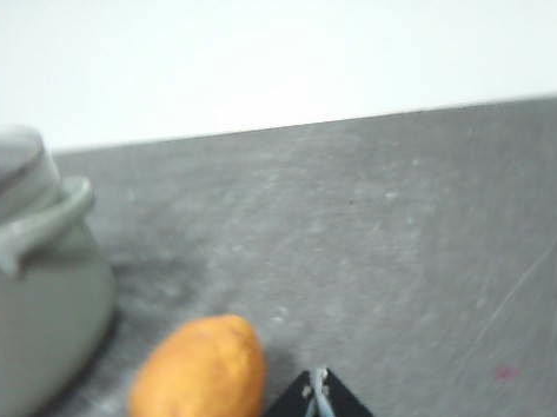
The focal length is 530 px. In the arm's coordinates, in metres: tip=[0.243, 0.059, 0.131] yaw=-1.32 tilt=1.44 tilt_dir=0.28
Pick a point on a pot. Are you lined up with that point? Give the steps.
Pot: pixel (7, 295)
Spot straight below the gripper: below the image
Offset right in the image: about -0.176 m
Offset up in the image: about 0.145 m
Image right, in the arm's axes = (cos(yaw), sin(yaw)) = (cos(-1.32), sin(-1.32)) = (0.248, -0.969)
Image up, in the arm's axes = (-sin(yaw), cos(yaw)) = (0.969, 0.248)
Move = offset right * image right + offset up * image up = -0.176 * (0.248, -0.969) + 0.145 * (0.969, 0.248) = (0.097, 0.207) m
Target = tip + move = (0.243, 0.059) + (0.097, 0.207) = (0.340, 0.266) m
Length of the move = sqrt(0.097^2 + 0.207^2) = 0.229 m
Lined up (within 0.02 m)? 0.229 >= 0.02, so no
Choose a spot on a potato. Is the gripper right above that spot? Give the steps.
Potato: pixel (196, 392)
Spot straight below the gripper: below the image
Offset right in the image: about -0.072 m
Offset up in the image: about 0.093 m
Image right, in the arm's axes = (cos(yaw), sin(yaw)) = (cos(-1.32), sin(-1.32)) = (0.248, -0.969)
Image up, in the arm's axes = (-sin(yaw), cos(yaw)) = (0.969, 0.248)
Move = offset right * image right + offset up * image up = -0.072 * (0.248, -0.969) + 0.093 * (0.969, 0.248) = (0.072, 0.093) m
Target = tip + move = (0.243, 0.059) + (0.072, 0.093) = (0.315, 0.152) m
Length of the move = sqrt(0.072^2 + 0.093^2) = 0.118 m
Lined up (within 0.02 m)? 0.118 >= 0.02, so no
